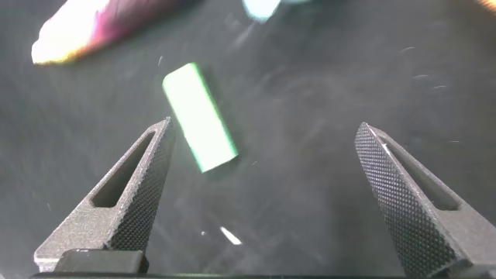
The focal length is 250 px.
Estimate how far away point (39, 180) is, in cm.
23.2
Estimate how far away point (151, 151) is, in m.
0.10
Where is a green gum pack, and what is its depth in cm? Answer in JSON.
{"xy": [200, 117], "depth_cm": 19.5}
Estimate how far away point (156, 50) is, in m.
0.21
